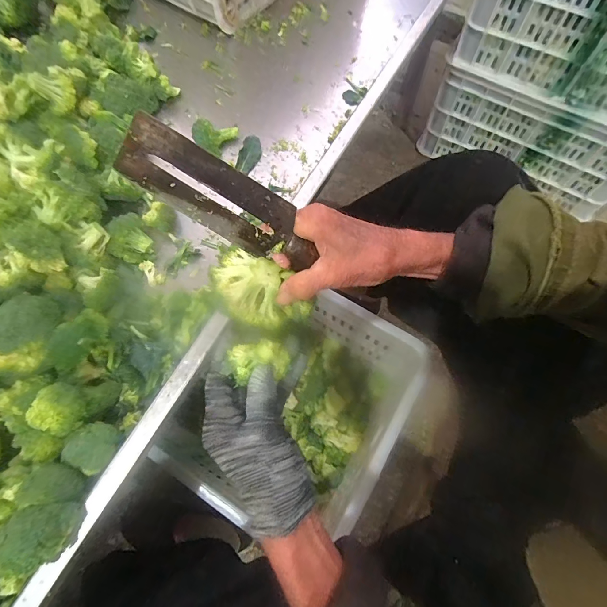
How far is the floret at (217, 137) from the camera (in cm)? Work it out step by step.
Opposite edges: (191, 127), (237, 139)
True size: about 7.2 cm
Apparent size = sqrt((237 - 191)^2 + (139 - 127)^2) = 48 px
Focal length: about 350 px
Depth = focal length * true size / apparent size = 350 * 7.2 / 48 = 52.5 cm
